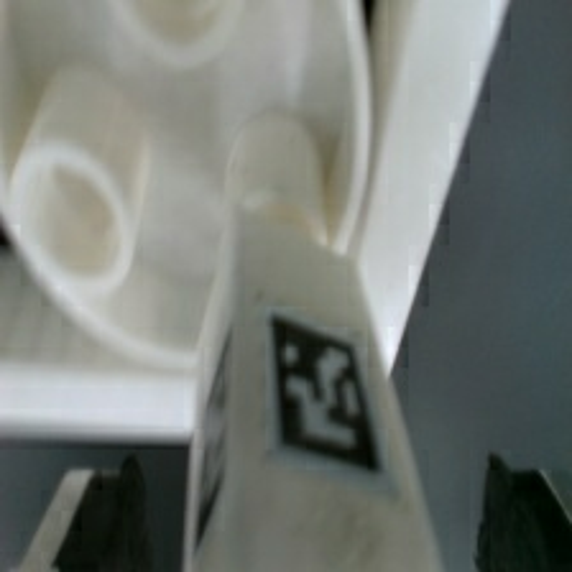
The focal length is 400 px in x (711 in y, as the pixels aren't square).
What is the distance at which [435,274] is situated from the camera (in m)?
0.17

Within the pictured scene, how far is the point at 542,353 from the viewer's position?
19.1 cm

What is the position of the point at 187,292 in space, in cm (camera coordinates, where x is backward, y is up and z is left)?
(-15.3, -0.2, 3.9)

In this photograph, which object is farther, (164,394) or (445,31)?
(164,394)

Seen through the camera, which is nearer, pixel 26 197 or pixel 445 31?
pixel 445 31

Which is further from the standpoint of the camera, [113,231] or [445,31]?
[113,231]

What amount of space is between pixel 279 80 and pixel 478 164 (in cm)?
7.6

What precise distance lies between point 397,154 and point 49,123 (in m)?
0.10

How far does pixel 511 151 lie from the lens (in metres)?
0.14

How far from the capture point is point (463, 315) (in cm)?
17.8

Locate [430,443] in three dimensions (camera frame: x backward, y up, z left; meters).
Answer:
(-0.216, -0.049, -0.075)

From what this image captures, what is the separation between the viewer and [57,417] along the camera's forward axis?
151 mm

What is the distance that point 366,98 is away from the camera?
4.22 inches

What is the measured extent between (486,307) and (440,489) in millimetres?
85

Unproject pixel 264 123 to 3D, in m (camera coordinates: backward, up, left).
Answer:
(-0.127, 0.028, 0.008)

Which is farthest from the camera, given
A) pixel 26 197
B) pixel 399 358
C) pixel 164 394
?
pixel 399 358

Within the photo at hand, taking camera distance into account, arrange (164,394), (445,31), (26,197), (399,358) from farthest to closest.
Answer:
1. (399,358)
2. (164,394)
3. (26,197)
4. (445,31)

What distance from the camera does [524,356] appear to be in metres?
0.19

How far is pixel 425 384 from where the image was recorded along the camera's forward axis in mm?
196

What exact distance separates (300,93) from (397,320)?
5.2 cm

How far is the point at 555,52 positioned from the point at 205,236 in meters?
0.12

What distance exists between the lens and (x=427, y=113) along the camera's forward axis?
10.2 cm

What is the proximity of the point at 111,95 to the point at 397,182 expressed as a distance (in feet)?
0.28
